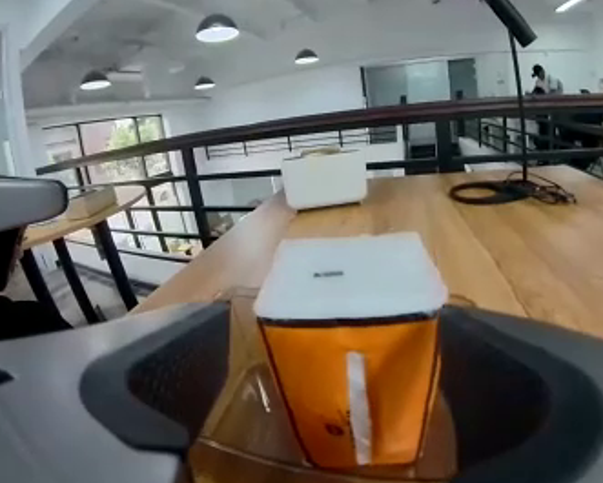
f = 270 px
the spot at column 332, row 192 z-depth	0.65 m
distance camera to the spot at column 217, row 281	0.46 m
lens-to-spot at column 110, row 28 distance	3.53 m
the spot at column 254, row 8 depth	3.93 m
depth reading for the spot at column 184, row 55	4.97 m
